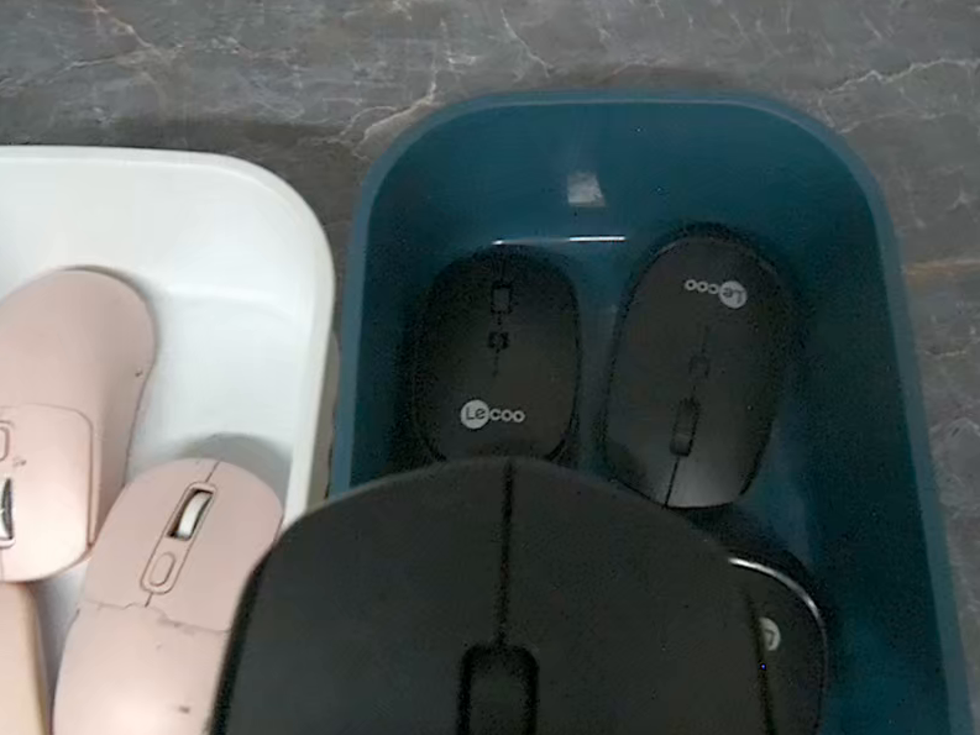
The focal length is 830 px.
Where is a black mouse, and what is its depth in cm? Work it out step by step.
Location: (707, 316)
Edge pixels: (616, 347), (780, 392)
Span in pixels = √((780 - 616)² + (392 - 347)²) = 170 px
Real span ≈ 5.5 cm
Depth = focal length · real span / span in pixels = 830 · 5.5 / 170 = 26.9 cm
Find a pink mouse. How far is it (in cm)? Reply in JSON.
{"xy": [197, 516], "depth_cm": 26.3}
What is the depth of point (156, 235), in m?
0.28
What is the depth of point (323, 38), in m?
0.36
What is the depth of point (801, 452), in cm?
28.6
